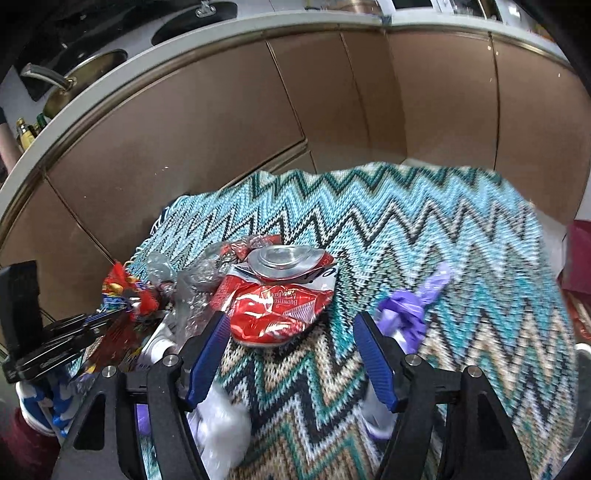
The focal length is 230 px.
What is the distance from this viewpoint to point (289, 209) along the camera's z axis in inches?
10.70

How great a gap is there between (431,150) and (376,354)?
1.084 m

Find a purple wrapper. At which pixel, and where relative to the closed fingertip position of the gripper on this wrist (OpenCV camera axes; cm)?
[410, 310], offset (7.0, -0.5, -0.9)

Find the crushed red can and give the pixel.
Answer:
[281,307]

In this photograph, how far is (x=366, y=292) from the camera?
0.171 m

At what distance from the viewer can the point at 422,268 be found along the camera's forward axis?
165 mm

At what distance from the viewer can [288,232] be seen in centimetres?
24.9

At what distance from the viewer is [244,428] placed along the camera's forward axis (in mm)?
111

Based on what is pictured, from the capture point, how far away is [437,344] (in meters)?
0.123

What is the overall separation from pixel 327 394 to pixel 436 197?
22.0 centimetres

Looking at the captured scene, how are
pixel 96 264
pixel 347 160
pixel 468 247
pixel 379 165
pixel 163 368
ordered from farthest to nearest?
pixel 347 160
pixel 96 264
pixel 379 165
pixel 468 247
pixel 163 368

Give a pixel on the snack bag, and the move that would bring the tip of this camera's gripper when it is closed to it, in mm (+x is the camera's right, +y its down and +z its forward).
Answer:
(122,292), offset (-153, -5, 31)

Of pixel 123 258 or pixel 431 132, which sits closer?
pixel 123 258

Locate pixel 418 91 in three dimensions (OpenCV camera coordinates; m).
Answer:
(0.520, -0.683, 0.641)

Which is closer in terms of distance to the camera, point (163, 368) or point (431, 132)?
point (163, 368)

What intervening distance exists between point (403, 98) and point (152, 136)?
3.162 feet

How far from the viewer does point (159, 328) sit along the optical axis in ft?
0.551

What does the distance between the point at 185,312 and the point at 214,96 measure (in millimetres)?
439

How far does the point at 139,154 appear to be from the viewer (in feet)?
1.106

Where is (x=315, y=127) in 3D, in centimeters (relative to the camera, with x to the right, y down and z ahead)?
(6.6, -36.8, 56.9)
